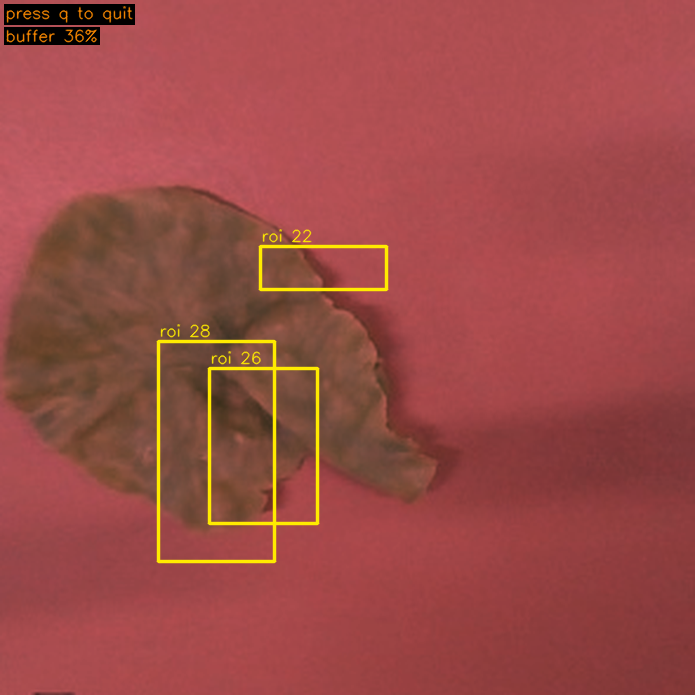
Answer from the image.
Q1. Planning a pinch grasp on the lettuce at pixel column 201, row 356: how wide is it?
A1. 10.1 centimeters

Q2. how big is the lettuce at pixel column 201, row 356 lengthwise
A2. 14.9 centimeters

